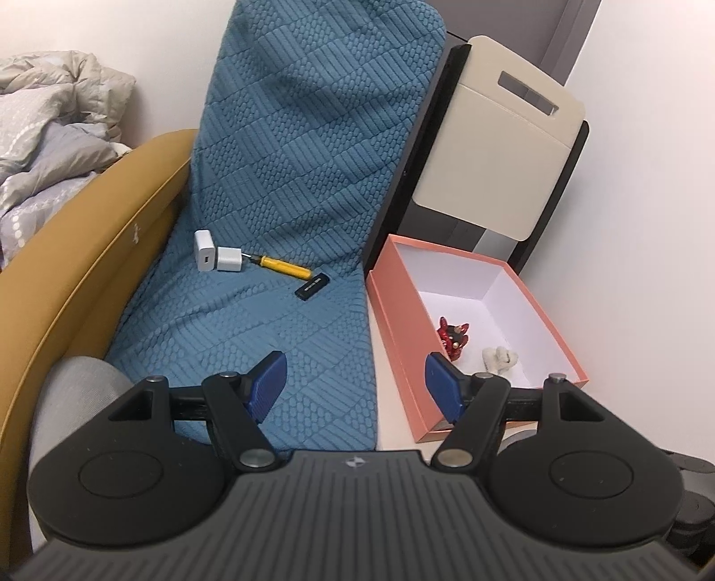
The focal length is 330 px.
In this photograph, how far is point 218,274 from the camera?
0.543 metres

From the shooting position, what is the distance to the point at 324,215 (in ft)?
1.945

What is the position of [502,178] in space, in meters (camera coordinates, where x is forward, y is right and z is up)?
(0.595, 0.268, 0.212)

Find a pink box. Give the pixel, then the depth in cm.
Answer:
[389, 309], 56.7 cm

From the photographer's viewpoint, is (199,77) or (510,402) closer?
(510,402)

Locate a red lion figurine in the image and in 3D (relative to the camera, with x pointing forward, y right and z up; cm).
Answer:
(454, 338), at (51.2, 14.1, -7.5)

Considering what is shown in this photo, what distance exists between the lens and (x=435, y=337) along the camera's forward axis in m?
0.436

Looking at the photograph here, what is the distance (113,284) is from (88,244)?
77 millimetres

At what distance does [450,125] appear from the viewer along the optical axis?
1.725 ft

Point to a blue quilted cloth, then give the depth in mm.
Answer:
(286, 188), 555 mm

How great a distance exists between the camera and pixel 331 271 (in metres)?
0.648

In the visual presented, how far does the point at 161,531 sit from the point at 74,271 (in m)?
0.348

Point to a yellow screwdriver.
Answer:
(280, 266)

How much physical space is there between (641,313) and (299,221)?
2.296 feet

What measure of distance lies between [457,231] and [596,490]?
47.30 inches

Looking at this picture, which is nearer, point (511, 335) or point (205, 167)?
point (205, 167)

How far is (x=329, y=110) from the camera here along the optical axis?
49.5 cm

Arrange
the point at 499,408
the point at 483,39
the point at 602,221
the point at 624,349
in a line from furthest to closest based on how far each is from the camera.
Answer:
the point at 602,221 → the point at 624,349 → the point at 483,39 → the point at 499,408

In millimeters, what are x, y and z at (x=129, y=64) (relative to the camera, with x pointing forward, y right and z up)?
(609, -635, 614)

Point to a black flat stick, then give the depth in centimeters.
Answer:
[312, 288], 59.9 centimeters

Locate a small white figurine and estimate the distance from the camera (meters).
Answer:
[499,358], 0.555 meters

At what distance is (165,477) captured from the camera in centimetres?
5.0

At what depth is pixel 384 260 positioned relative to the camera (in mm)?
612
